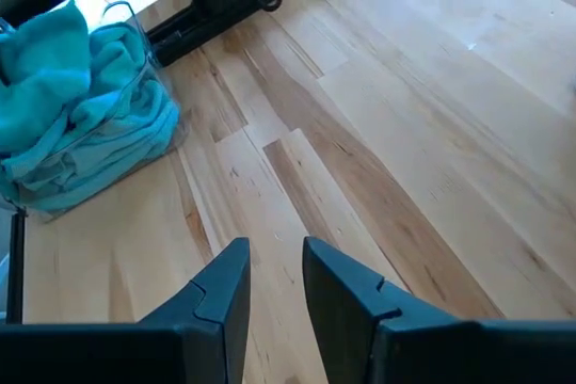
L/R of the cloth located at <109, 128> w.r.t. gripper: left
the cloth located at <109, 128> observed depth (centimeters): 35.5
